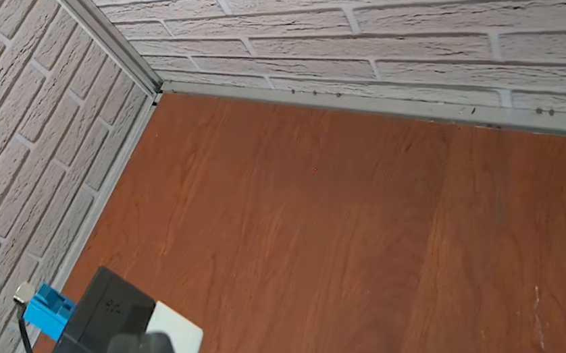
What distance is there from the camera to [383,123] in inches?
26.59

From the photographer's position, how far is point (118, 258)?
74.9 centimetres

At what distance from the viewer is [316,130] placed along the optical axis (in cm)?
71.1

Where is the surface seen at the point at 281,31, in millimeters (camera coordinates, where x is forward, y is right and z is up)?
(650, -3, 191)

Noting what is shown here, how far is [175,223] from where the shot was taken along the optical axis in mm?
735

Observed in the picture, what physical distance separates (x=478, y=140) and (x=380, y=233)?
0.151 meters

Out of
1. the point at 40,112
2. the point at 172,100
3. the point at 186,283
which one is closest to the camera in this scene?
the point at 186,283

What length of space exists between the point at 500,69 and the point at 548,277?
20.4 cm

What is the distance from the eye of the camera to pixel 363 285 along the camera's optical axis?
593mm

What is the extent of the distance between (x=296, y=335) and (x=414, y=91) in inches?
12.97

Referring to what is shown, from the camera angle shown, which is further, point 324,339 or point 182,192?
point 182,192

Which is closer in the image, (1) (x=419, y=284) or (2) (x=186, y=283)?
(1) (x=419, y=284)

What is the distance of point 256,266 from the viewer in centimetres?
65.2

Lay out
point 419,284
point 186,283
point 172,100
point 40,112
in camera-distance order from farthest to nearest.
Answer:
point 172,100 → point 40,112 → point 186,283 → point 419,284

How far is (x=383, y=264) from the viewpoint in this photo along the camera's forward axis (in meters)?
0.596

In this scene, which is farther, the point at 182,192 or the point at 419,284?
the point at 182,192

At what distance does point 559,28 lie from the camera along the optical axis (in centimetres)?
51.8

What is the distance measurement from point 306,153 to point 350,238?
5.26 inches

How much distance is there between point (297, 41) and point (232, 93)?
0.644 feet

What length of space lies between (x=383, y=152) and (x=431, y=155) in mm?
54

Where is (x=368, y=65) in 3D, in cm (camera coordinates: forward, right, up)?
(65.5, 10.7, 14.2)

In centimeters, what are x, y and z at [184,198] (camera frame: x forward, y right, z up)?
(75.3, -16.5, -3.4)

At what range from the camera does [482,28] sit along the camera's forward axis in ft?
1.785
